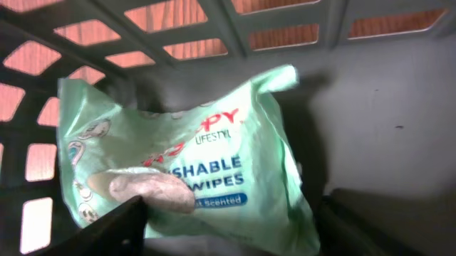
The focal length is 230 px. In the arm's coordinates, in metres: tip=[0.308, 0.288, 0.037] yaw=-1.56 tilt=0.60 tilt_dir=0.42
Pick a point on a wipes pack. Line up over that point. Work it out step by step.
Wipes pack: at (206, 148)
Spot straight below the gripper: (227, 210)
Error right in the picture ≈ -0.003 m
Error up in the picture ≈ 0.025 m
Picture right, in the arm's axes = (cos(yaw), sin(yaw)) = (cos(-1.56), sin(-1.56)) = (0.011, -1.000)
Picture up, in the arm's axes = (-sin(yaw), cos(yaw)) = (1.000, 0.011)
Move = error right * picture right + error up * picture up = -0.003 * (0.011, -1.000) + 0.025 * (1.000, 0.011) = (0.025, 0.003) m
Target = tip + move = (0.308, 0.288) + (0.025, 0.003) = (0.333, 0.291) m
Distance to move = sqrt(0.025^2 + 0.003^2) = 0.025 m
Lined up already (within 0.02 m)? 0.025 >= 0.02, so no
